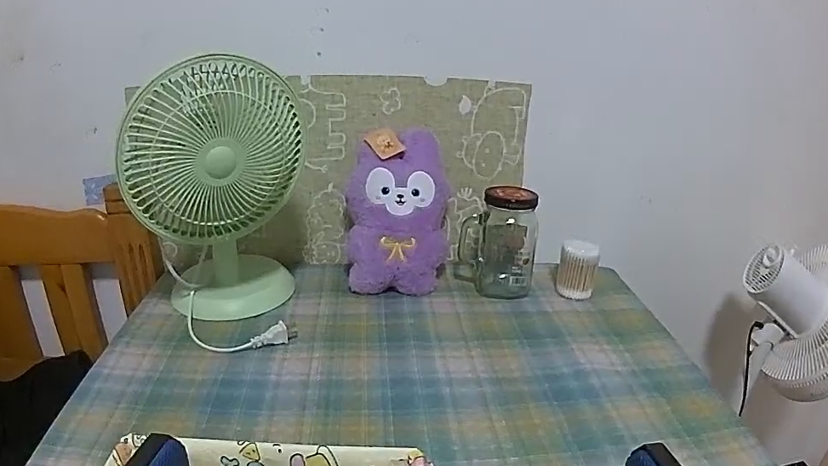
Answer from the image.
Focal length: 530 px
To fit around the purple plush bunny, the fingers should spread 13 centimeters.
Tip to tip, the purple plush bunny measures about 18 centimeters.
The direct distance between the white floor fan at (824,298) and the purple plush bunny at (398,198) works out to 71 centimeters.
